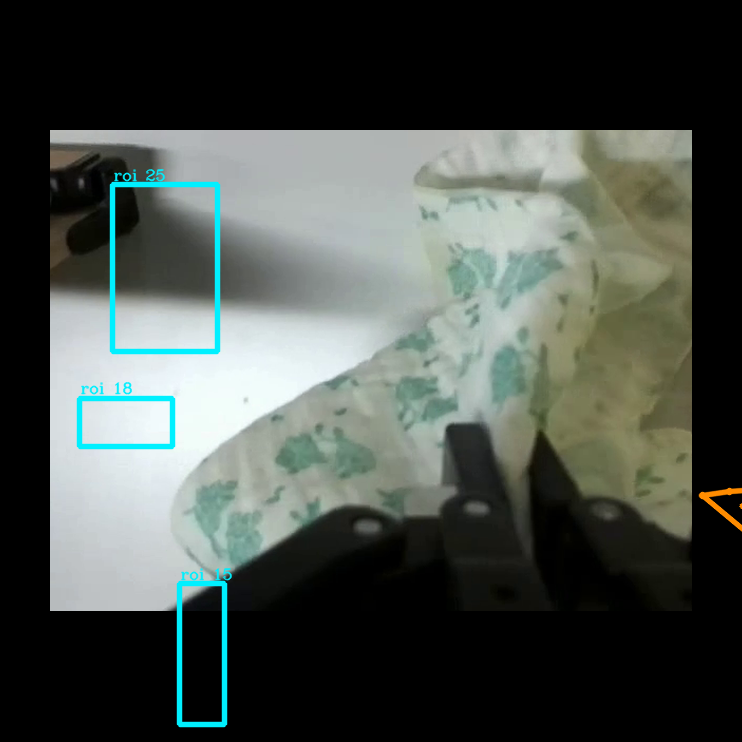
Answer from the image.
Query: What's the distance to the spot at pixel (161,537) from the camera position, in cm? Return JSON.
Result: {"result_cm": 32.7}
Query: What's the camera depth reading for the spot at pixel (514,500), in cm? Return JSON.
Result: {"result_cm": 15.5}
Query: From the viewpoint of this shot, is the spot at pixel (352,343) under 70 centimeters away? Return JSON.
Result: {"result": true}
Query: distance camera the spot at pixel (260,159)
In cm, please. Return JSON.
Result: {"result_cm": 29.2}
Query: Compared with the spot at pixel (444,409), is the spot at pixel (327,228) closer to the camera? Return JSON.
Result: {"result": false}
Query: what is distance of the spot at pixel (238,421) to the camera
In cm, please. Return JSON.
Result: {"result_cm": 31.0}
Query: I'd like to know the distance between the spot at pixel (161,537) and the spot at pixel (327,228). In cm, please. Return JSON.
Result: {"result_cm": 14.9}
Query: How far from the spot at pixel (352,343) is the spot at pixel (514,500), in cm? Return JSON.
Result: {"result_cm": 14.8}
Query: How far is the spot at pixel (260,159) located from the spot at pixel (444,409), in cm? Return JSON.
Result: {"result_cm": 15.8}
